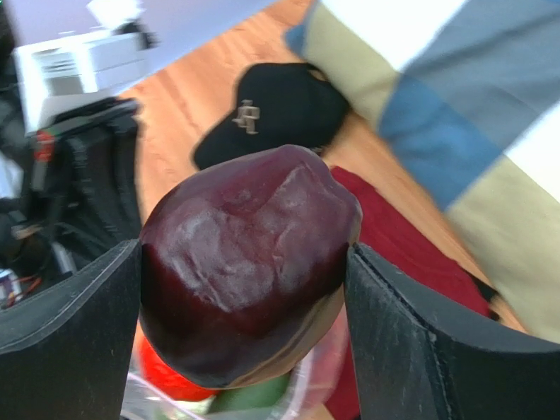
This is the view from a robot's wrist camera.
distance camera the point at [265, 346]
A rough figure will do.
That's 0.13 metres.

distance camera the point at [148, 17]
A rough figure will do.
That's 0.80 metres.

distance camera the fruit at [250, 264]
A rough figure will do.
That's 0.13 metres.

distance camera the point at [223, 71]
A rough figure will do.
That's 0.83 metres.

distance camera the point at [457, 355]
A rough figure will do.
That's 0.07 metres.

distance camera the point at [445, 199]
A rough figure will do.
That's 0.56 metres.

